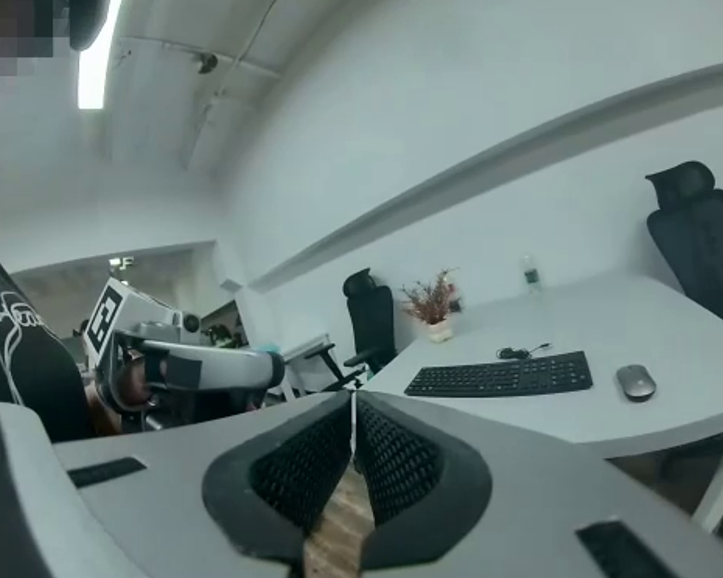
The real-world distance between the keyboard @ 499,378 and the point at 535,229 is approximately 89.7 cm.
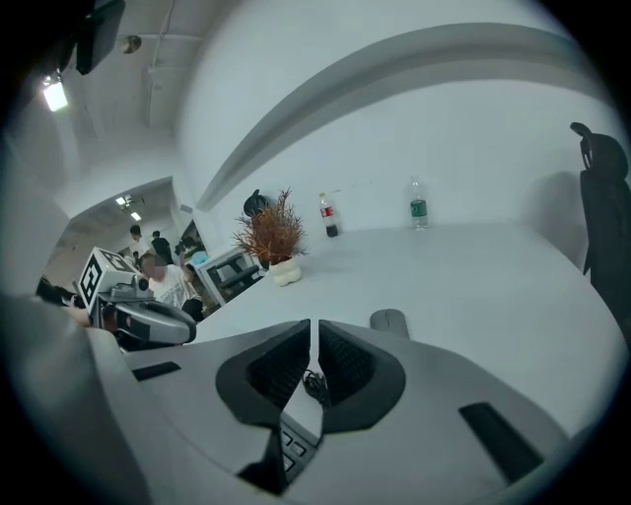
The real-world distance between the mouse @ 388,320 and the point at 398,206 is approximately 55.8 cm.
